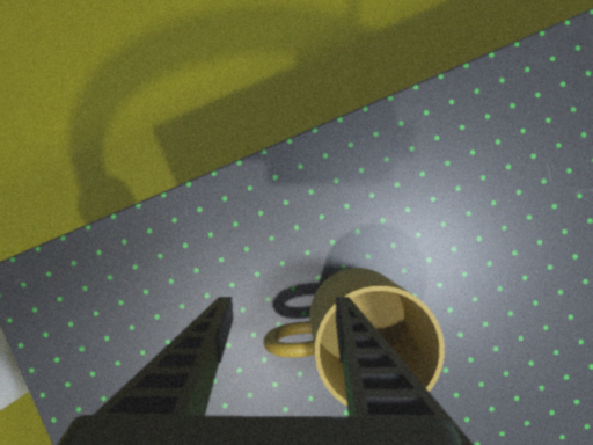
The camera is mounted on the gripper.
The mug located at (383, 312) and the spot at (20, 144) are 45.0 inches apart.
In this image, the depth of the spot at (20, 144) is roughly 46.2 inches.
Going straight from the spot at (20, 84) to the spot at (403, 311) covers 47.2 inches.
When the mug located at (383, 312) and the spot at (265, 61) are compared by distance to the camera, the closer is the mug located at (383, 312).
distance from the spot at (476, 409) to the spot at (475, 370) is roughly 1.4 inches
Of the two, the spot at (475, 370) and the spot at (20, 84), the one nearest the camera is the spot at (475, 370).
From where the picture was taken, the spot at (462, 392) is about 15.6 inches away.
